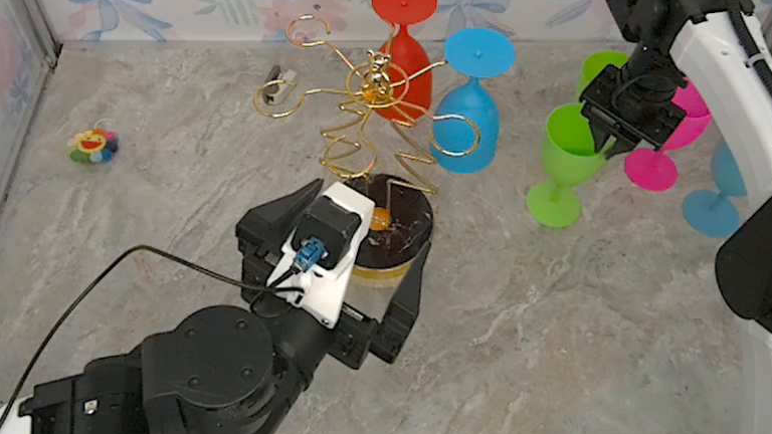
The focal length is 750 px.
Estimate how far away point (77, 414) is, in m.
0.442
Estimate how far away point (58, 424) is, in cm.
44.2
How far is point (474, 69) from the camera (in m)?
0.806
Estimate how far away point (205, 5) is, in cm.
121.0
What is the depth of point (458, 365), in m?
0.903
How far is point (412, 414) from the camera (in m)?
0.864
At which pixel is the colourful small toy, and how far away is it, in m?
(92, 147), 1.089 m
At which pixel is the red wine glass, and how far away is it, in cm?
(401, 3), 86.0 cm
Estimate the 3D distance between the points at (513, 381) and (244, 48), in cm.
65.9
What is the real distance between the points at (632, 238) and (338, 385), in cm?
44.3
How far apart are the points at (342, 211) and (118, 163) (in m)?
0.720
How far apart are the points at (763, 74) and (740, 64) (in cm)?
1.9
